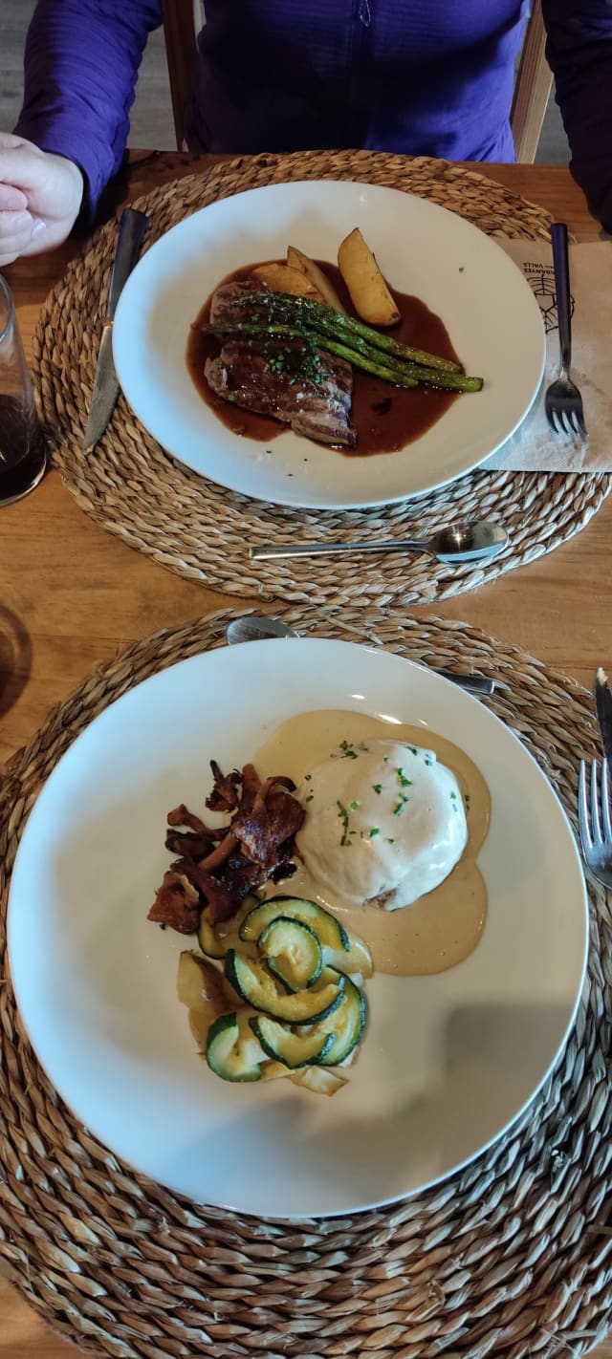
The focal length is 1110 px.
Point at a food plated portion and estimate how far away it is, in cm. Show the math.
Pixel: (435, 308)
Opposite edges: (113, 335), (541, 348)
Size in the image = sqrt((541 - 113)^2 + (348 - 335)^2) = 428 px
Actual size ≈ 30.4 cm
Distance from the camera = focal length * actual size / size in the image = 1110 * 30.4 / 428 = 78.8 cm
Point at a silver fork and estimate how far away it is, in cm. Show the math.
Pixel: (563, 385)
Opposite edges: (560, 222), (566, 431)
Size in the image = sqrt((566 - 560)^2 + (431 - 222)^2) = 209 px
Actual size ≈ 14.5 cm
Distance from the camera = focal length * actual size / size in the image = 1110 * 14.5 / 209 = 77.0 cm
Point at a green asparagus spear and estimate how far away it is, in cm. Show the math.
Pixel: (351, 355)
Opposite edges: (205, 328), (479, 390)
Size in the image = sqrt((479 - 205)^2 + (390 - 328)^2) = 281 px
Actual size ≈ 19.9 cm
Distance from the camera = focal length * actual size / size in the image = 1110 * 19.9 / 281 = 78.6 cm
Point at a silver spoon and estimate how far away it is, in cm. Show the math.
Pixel: (280, 630)
Opposite edges: (229, 624), (492, 686)
Size in the image = sqrt((492 - 229)^2 + (686 - 624)^2) = 270 px
Actual size ≈ 16.5 cm
Distance from the camera = focal length * actual size / size in the image = 1110 * 16.5 / 270 = 67.8 cm
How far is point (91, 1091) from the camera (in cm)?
53.5
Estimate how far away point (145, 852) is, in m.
0.60
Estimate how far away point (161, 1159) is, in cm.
52.1
